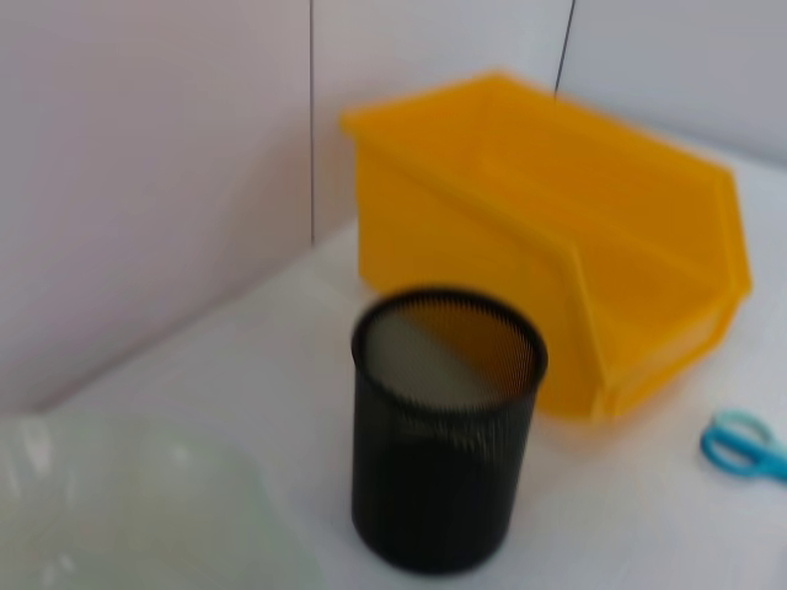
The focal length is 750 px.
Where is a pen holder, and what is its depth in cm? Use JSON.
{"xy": [445, 430], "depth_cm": 29.4}
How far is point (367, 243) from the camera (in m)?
0.493
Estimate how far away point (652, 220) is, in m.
0.459
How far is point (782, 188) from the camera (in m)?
0.659
